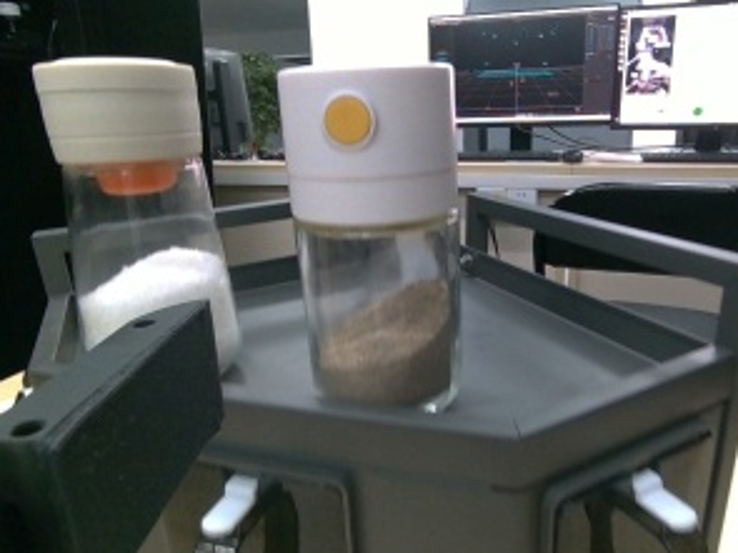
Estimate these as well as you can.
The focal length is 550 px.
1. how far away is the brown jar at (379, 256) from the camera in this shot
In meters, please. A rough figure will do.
0.19 m
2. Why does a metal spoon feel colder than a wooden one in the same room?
Metal conducts heat away from your hand faster than wood does.
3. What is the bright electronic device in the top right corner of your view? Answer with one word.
Monitor
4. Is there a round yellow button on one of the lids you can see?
Yes, there is.
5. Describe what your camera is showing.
Two clear glass jars with pale lids, one holding a white substance and the other a brown powder, stand on a dark grey tray with computer screens in the background.
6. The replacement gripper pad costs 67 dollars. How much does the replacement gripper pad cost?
The replacement gripper pad costs 67 dollars.
